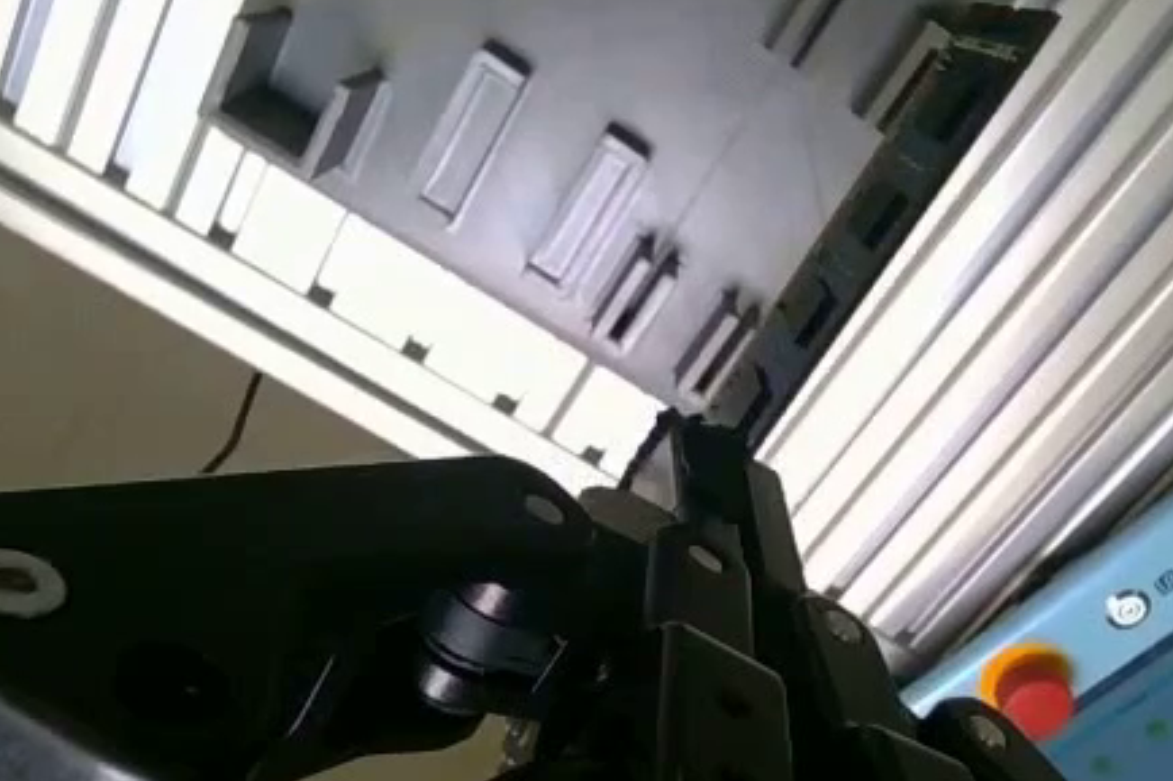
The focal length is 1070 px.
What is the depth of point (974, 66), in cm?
15.3
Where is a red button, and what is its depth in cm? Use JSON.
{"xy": [1036, 695], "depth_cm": 40.9}
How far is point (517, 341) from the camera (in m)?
0.41
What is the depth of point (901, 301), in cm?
39.5
